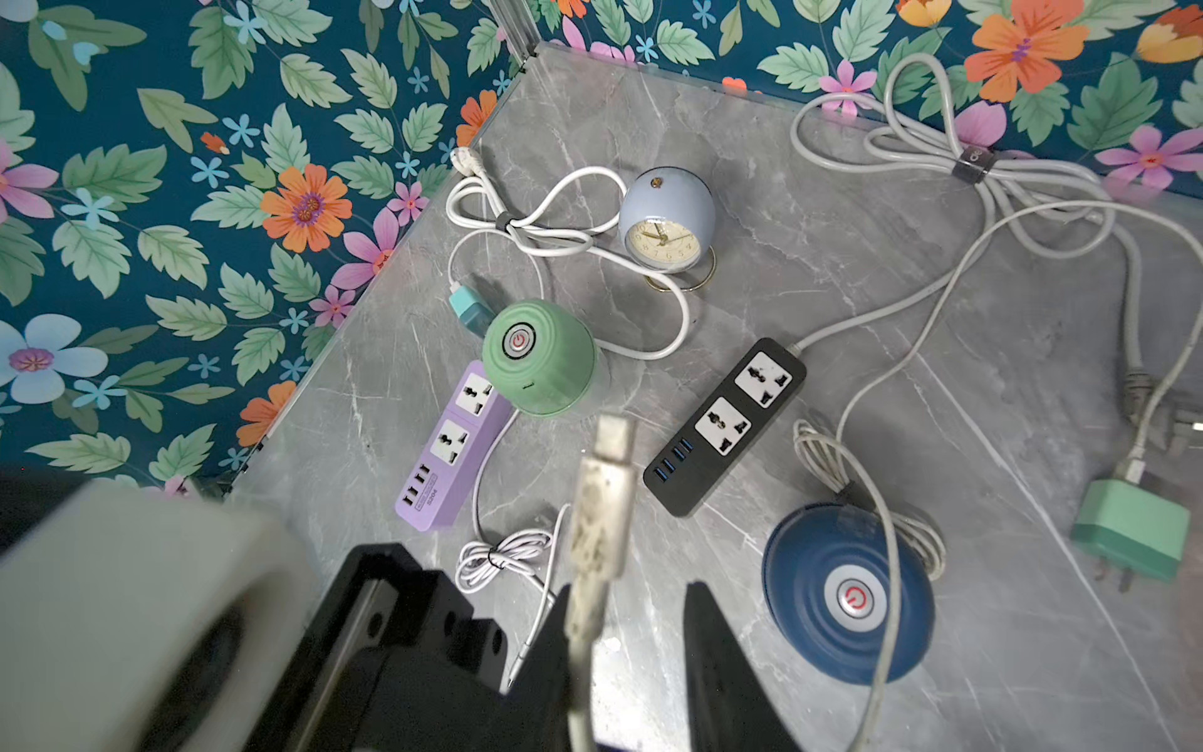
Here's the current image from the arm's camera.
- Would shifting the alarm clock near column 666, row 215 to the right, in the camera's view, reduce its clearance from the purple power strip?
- No.
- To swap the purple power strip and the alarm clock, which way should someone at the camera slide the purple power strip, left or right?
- Right.
